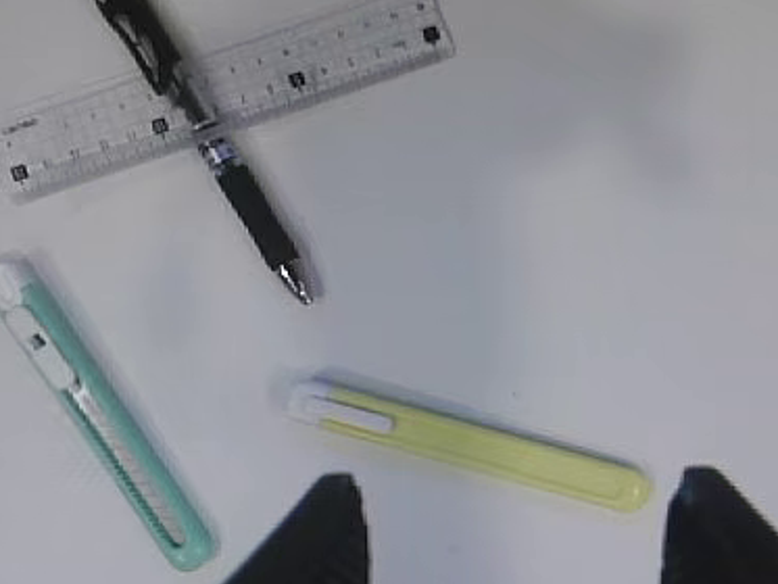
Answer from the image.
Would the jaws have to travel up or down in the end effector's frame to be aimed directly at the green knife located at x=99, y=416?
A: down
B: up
A
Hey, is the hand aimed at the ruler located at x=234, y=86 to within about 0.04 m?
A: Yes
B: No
B
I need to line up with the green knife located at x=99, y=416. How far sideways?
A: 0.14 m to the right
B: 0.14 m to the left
B
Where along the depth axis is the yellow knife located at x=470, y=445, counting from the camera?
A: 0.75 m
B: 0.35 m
B
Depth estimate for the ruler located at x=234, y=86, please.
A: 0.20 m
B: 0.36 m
B
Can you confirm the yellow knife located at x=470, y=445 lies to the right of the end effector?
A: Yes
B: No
B
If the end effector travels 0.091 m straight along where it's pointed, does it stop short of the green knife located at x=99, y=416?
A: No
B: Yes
B
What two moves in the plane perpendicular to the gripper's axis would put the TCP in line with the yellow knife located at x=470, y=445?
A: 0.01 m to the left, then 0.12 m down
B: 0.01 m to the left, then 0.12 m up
A
